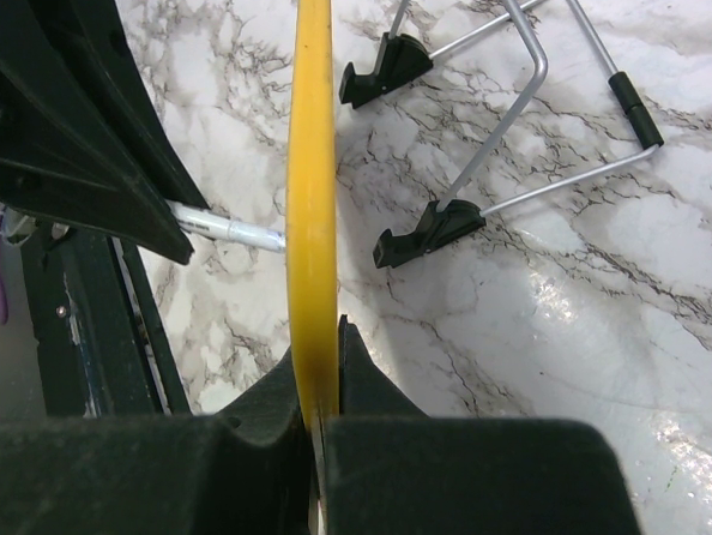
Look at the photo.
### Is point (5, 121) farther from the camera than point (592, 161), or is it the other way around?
Point (592, 161)

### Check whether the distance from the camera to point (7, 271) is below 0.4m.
No

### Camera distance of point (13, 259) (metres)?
0.553m

